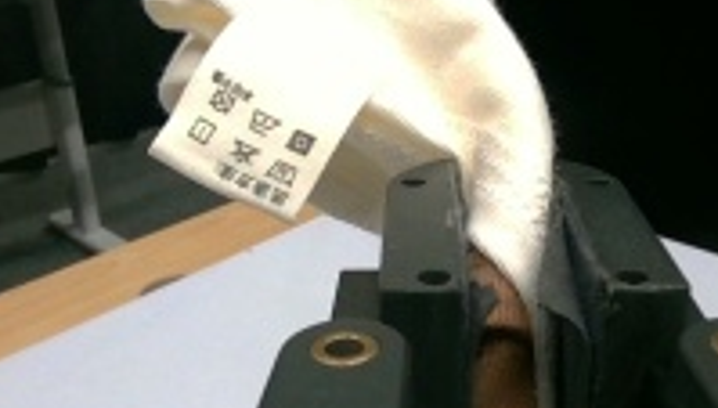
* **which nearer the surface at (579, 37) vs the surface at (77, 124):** surface at (579, 37)
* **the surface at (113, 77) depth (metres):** 2.4
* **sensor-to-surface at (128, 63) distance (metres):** 2.4
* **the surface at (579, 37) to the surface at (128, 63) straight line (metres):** 1.7
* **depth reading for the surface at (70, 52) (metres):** 2.3
